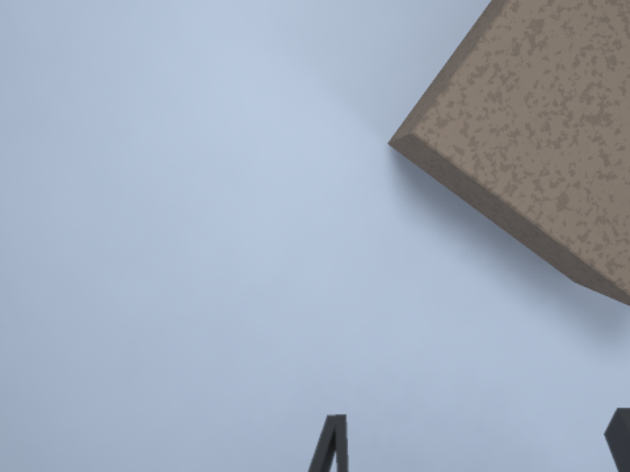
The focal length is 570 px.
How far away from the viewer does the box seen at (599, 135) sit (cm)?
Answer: 19.4 cm
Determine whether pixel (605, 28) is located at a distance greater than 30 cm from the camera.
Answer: nope
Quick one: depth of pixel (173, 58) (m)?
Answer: 0.262 m
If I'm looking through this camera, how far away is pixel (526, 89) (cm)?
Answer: 19.2 cm
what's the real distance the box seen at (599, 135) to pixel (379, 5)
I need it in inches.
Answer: 4.6 in
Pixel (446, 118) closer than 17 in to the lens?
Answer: yep
